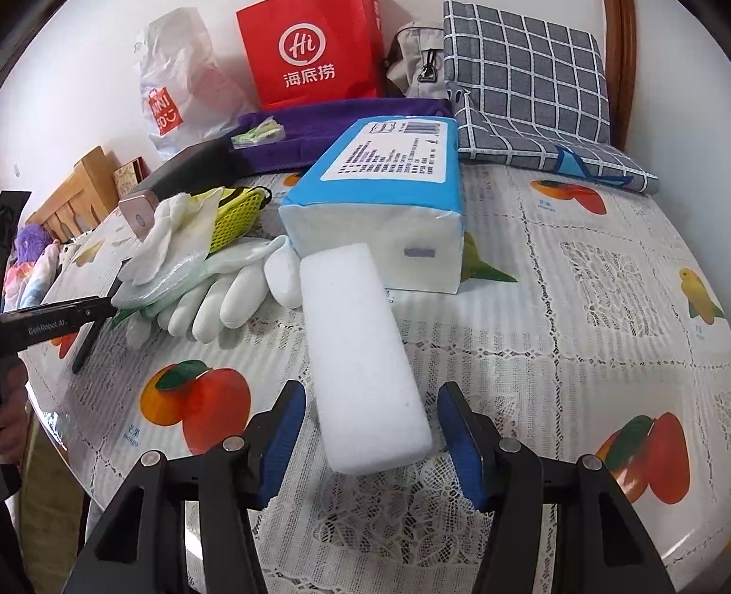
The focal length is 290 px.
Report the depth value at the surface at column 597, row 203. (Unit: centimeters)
21.0 cm
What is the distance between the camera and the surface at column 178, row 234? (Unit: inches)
6.8 in
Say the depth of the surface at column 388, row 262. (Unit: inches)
5.9 in
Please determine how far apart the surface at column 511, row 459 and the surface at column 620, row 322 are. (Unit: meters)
0.136 m
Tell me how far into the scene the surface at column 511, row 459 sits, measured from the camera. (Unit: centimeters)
6.3 cm
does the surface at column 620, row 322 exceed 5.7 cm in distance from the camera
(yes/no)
Yes
